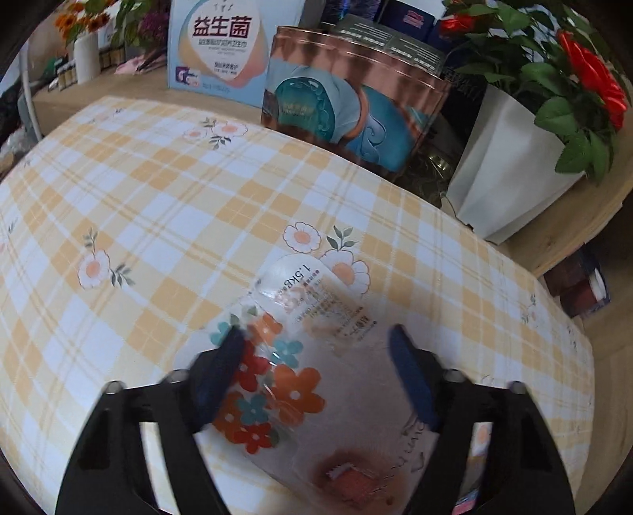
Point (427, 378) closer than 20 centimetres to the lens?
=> Yes.
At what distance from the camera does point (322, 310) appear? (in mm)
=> It's 142 millimetres away.
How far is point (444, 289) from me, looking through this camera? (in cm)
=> Around 18 centimetres.
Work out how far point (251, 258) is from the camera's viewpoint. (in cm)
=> 15 centimetres, roughly.
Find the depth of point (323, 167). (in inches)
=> 9 inches from the camera.
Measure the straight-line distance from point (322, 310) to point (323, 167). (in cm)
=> Around 15 centimetres.
